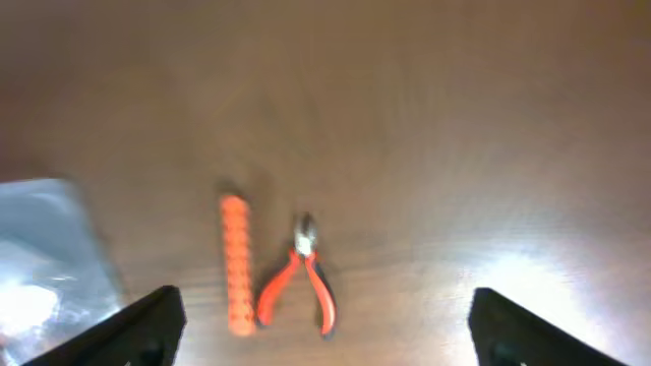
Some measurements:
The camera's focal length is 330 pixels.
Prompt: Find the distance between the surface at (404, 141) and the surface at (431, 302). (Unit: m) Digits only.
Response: 0.139

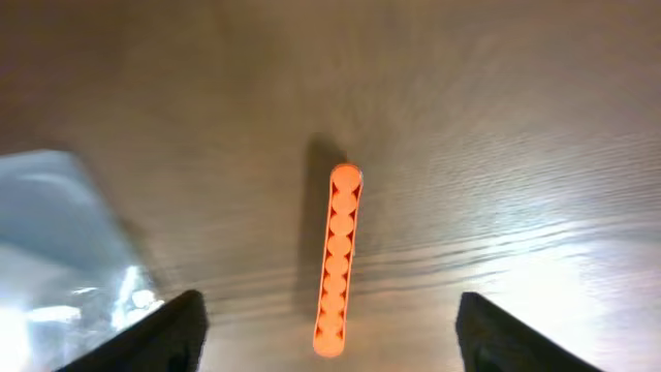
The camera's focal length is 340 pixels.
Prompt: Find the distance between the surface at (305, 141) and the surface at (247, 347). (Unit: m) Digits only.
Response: 0.155

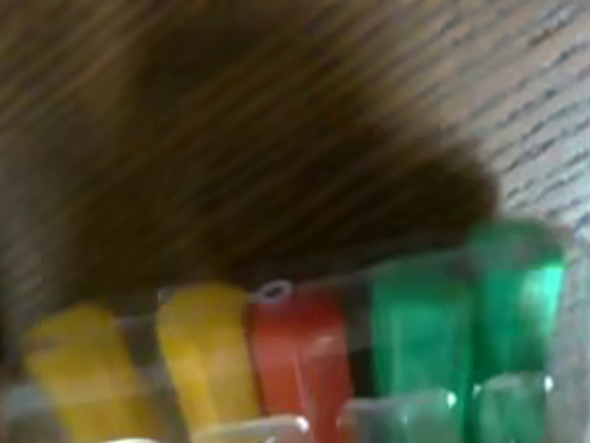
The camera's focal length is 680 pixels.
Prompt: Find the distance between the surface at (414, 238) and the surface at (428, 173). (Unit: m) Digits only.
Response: 0.009

